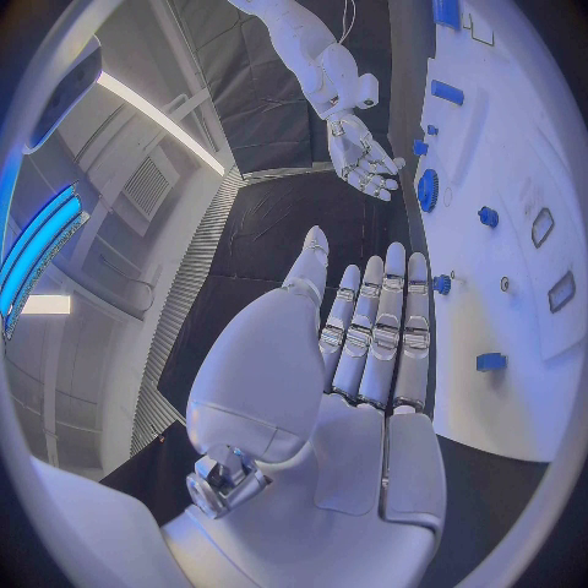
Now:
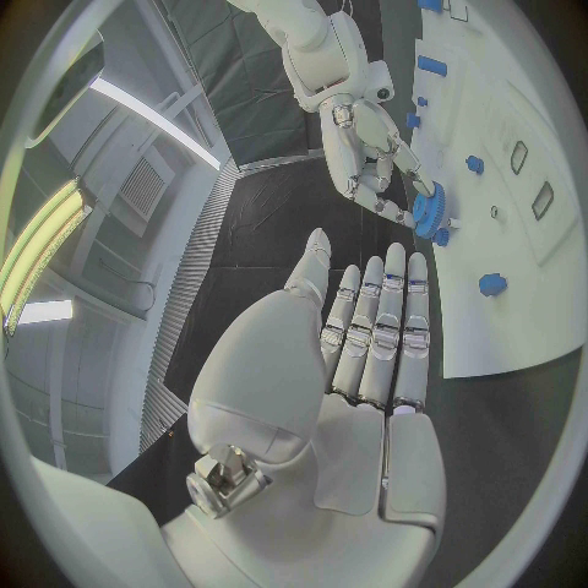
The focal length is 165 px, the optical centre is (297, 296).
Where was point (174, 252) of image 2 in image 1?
[174, 255]
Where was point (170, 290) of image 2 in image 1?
[169, 293]
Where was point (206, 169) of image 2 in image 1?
[210, 174]
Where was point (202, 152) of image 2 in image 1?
[207, 157]
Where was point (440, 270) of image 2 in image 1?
[438, 315]
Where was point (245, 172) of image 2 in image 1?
[248, 180]
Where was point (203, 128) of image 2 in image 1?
[210, 131]
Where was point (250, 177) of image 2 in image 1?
[253, 186]
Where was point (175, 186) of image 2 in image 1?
[179, 188]
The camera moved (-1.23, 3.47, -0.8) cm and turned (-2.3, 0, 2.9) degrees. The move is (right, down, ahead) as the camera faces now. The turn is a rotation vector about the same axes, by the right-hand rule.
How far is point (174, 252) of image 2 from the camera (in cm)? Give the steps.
Match in image 1: (174, 255)
Lens distortion: too large to triangulate
Depth by eye ≈ 148.4 cm
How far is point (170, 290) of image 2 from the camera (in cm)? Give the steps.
Match in image 1: (169, 293)
Lens distortion: too large to triangulate
Depth by eye ≈ 133.6 cm
